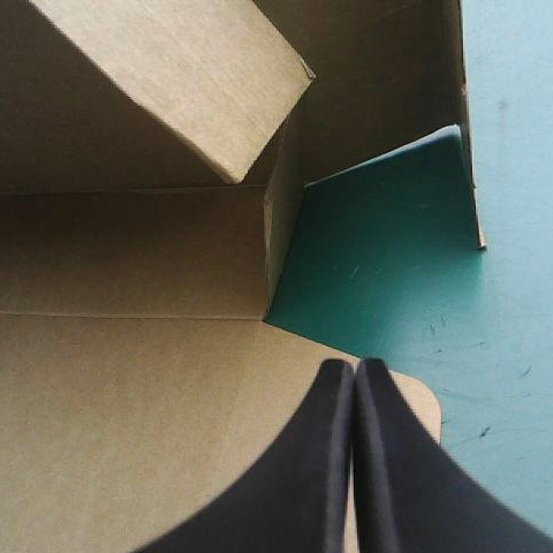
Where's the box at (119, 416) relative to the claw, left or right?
left
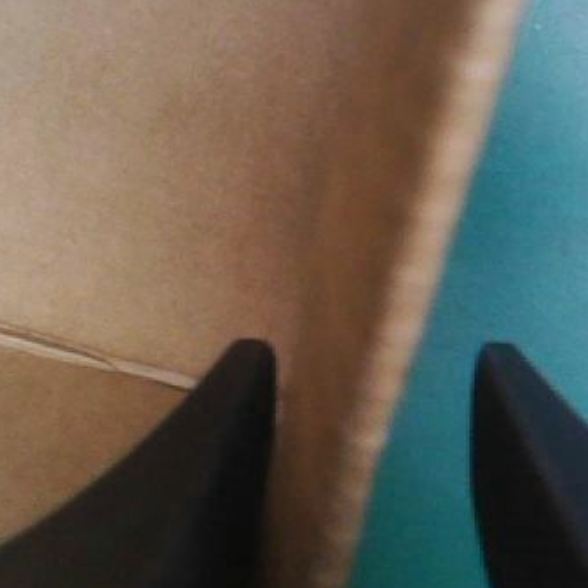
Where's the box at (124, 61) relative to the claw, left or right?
left
